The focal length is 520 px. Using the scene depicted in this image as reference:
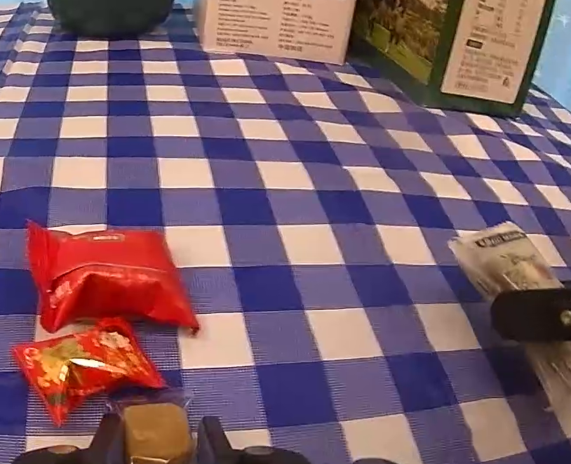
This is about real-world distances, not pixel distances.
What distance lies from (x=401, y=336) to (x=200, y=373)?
9.2 centimetres

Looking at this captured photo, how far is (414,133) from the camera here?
388 mm

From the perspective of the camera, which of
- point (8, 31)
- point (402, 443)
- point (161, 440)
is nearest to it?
point (161, 440)

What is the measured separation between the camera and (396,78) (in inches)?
18.42

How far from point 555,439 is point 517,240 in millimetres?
90

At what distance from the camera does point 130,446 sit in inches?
5.38

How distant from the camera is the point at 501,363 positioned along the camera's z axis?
22.9 centimetres

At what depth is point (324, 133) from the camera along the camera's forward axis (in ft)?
1.160

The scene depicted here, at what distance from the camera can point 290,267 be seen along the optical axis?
0.803 feet

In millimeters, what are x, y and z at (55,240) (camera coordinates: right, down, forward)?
(-89, 2, 190)

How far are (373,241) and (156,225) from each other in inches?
4.40

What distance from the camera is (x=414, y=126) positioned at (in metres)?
0.397

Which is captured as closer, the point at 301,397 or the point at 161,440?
the point at 161,440

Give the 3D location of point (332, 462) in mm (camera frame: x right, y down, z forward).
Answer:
(19, 80, 172)

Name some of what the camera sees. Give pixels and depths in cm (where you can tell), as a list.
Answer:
- brown candy [155,436]: 14.2 cm
- clear nut packet [504,262]

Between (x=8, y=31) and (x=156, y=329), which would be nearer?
(x=156, y=329)

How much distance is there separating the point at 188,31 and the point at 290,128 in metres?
0.204

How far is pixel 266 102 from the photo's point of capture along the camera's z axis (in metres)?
0.375
